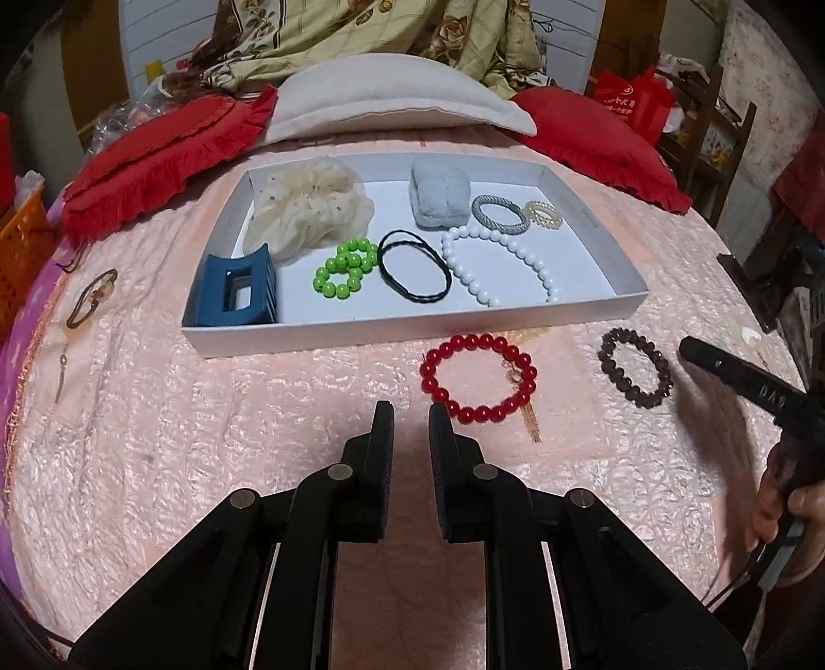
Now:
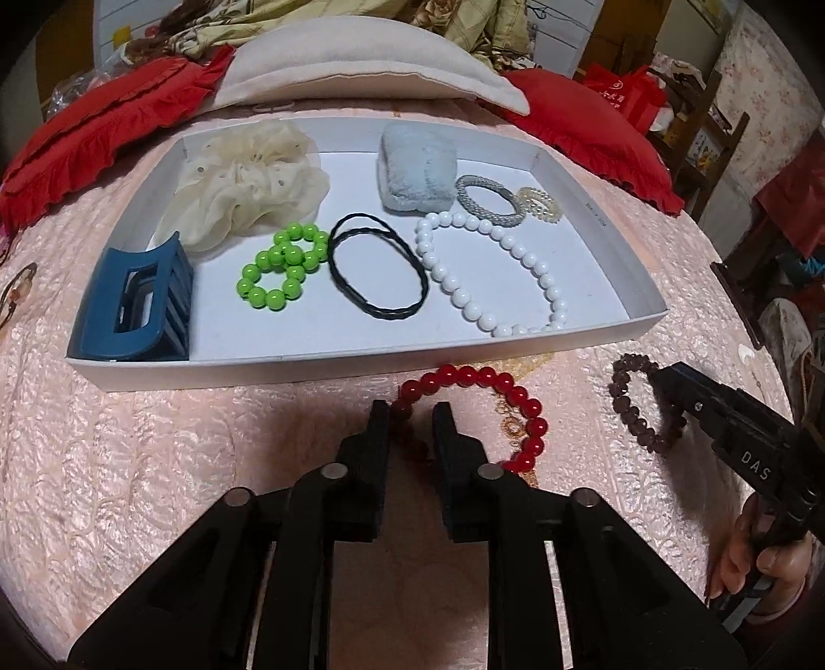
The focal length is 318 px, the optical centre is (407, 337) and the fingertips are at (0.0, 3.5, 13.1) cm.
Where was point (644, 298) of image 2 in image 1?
[630, 283]
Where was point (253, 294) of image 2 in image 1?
[326, 287]
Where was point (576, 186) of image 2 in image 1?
[574, 196]
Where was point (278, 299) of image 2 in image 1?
[345, 290]
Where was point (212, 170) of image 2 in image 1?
[284, 199]
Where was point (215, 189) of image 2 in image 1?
[290, 214]
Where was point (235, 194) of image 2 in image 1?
[306, 217]
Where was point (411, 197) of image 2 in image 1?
[437, 216]
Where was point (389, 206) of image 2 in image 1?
[420, 224]
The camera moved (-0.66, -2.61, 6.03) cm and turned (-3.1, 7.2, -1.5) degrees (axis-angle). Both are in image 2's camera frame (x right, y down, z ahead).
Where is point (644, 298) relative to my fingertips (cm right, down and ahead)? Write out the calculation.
Match in image 1: (630, 283)
Lens distortion: large, but it mostly cancels out here
With the camera's turn undone = (630, 283) rotated by (3.1, -7.2, 1.5) degrees = (578, 275)
Parallax in x = 578 - 644 = -66 px
Pixels from centre = 578 - 407 = 171 px
Depth = (focal length × move right - pixels from centre × move ahead) / parallax = (318 × (-0.66) - 171 × 6.03) / (-66) = (-209.88 - 1031.13) / (-66) = -1241.01 / (-66) = 18.8 cm
Right of the camera ≈ 17.7 cm
Down from the camera ≈ -2.9 cm
From the fingertips = (right, down, depth) - fingertips = (17.7, -2.9, 18.8) - (0.0, 3.5, 13.1) = (17.7, -6.4, 5.7) cm
Would the fingertips close on that exact spot? no
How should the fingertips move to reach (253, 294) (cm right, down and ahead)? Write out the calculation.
Match in image 1: (326, 287)
Lens distortion: small
With the camera's turn undone = (326, 287) rotated by (3.1, -7.2, 1.5) degrees = (282, 264)
Parallax in y = 264 - 294 = -30 px
Pixels from centre = 264 - 337 = -73 px
Depth = (focal length × move down - pixels from centre × move ahead) / parallax = (318 × (-2.61) - (-73) × 6.03) / (-30) = (-829.98 - (-440.19)) / (-30) = -389.79 / (-30) = 13.0 cm
Right of the camera ≈ -6.9 cm
Down from the camera ≈ -1.9 cm
From the fingertips = (right, down, depth) - fingertips = (-6.9, -1.9, 13.0) - (0.0, 3.5, 13.1) = (-6.9, -5.4, -0.1) cm
Would the fingertips close on that exact spot? no
